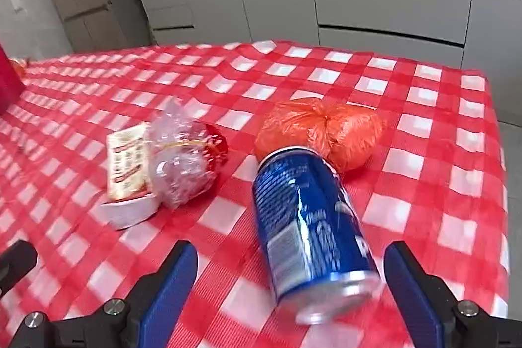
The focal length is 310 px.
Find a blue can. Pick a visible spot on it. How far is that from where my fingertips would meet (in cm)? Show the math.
Where the fingertips would meet: at (291, 248), depth: about 12.9 cm
Blue can: at (323, 271), depth: about 14.9 cm
Ahead = object depth - fingertip depth = 14.9 - 12.9 = 2.0 cm
Right of the fingertips: about 1.6 cm
Down from the fingertips: about 1.8 cm
Total distance = sqrt(ahead^2 + right^2 + down^2) = sqrt(2.0^2 + 1.6^2 + 1.8^2) = 3.1 cm
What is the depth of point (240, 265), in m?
0.222
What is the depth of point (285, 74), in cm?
39.2
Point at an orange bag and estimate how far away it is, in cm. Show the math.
Position in the image: (345, 133)
Edges: (262, 125), (376, 142)
Span in pixels = sqrt((376 - 262)^2 + (142 - 125)^2) = 115 px
Real span: about 9.6 cm
Distance from the camera = focal length * real span / span in pixels = 310 * 9.6 / 115 = 25.9 cm
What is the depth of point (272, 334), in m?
0.184
